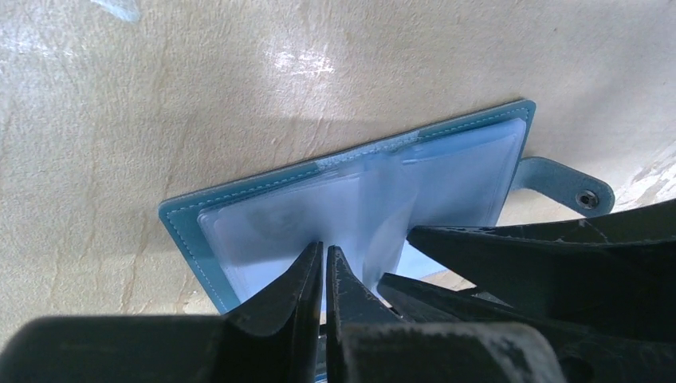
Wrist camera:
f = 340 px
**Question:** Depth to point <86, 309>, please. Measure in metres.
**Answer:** Looks like 0.136 m.

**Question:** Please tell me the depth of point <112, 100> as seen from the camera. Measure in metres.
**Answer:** Estimated at 0.091 m.

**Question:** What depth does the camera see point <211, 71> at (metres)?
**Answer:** Estimated at 0.096 m.

